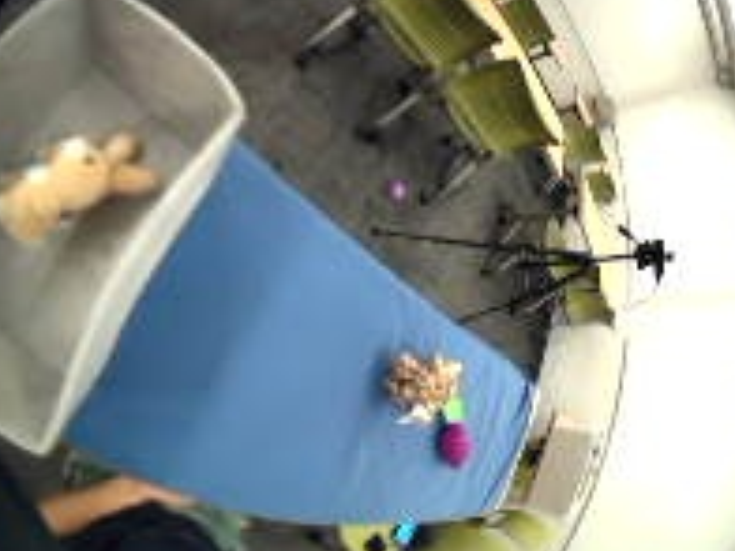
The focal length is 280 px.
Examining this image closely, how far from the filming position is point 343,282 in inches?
15.59

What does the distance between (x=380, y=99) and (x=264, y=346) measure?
56.20 inches

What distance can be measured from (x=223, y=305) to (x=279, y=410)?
152 millimetres

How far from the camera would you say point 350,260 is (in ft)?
1.324

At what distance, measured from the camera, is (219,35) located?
873 millimetres

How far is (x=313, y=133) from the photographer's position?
112.0cm

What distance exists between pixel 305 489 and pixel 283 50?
1547 millimetres

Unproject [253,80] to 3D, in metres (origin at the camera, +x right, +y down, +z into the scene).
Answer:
(-0.482, -0.806, 0.963)

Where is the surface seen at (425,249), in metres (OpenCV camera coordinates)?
(0.297, -0.132, 1.425)

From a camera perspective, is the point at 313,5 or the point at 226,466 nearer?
the point at 226,466

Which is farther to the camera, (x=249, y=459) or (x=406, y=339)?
(x=406, y=339)

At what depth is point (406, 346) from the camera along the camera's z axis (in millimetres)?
451

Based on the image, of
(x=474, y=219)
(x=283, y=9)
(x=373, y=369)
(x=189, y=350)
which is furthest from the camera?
(x=474, y=219)

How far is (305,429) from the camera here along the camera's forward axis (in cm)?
35.7

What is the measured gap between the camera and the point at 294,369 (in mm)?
354

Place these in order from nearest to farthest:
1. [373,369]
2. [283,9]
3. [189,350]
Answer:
[189,350] → [373,369] → [283,9]

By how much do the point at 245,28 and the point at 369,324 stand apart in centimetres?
142.6

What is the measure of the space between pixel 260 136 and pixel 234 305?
916 mm

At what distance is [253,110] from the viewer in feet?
3.177

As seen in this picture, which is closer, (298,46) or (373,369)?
(373,369)

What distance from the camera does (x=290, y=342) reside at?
13.92 inches

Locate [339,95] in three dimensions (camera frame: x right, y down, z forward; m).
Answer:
(-0.138, -0.867, 1.202)

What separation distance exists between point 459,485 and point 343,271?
1.760 ft
